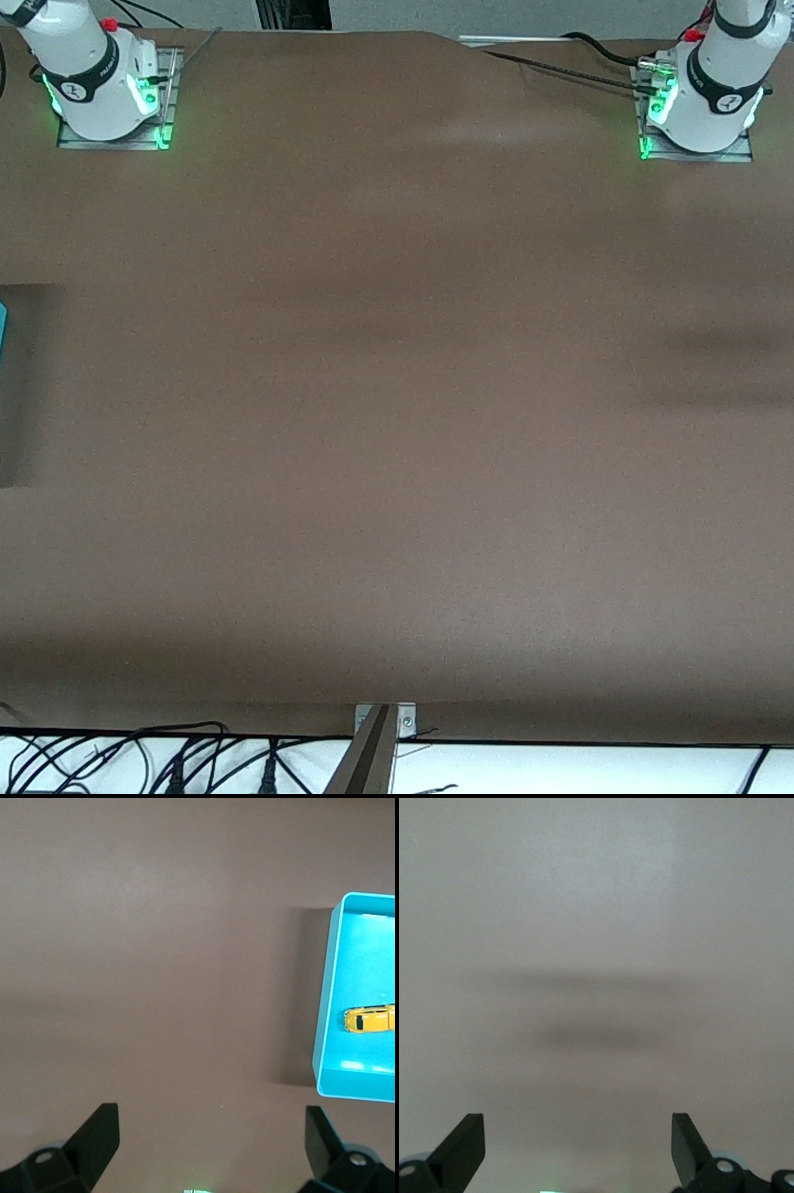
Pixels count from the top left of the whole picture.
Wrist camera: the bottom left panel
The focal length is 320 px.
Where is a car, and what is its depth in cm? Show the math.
Pixel: (371, 1019)
Opposite edges: (373, 1007), (376, 1032)
Size in pixels = √((376 - 373)² + (1032 - 1007)²) = 25 px
Actual size ≈ 4.4 cm
Depth = focal length × actual size / size in pixels = 320 × 4.4 / 25 = 56.3 cm
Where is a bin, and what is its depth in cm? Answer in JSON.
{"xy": [325, 1003], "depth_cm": 52.6}
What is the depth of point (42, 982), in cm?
61.7
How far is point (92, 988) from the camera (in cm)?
61.2
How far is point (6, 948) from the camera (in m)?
0.61
